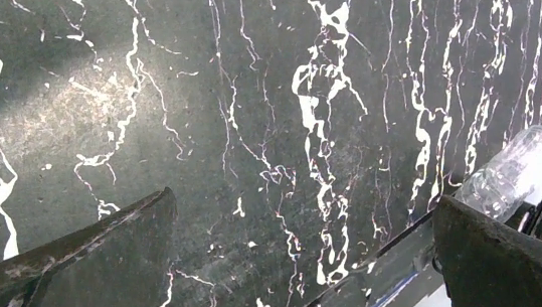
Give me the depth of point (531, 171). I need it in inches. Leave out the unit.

20.1

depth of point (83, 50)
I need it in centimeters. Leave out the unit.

20.9

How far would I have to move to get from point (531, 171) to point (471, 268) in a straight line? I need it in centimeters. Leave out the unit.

48.5

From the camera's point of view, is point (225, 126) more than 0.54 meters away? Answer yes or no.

No.

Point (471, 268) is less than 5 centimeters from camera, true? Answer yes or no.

No.

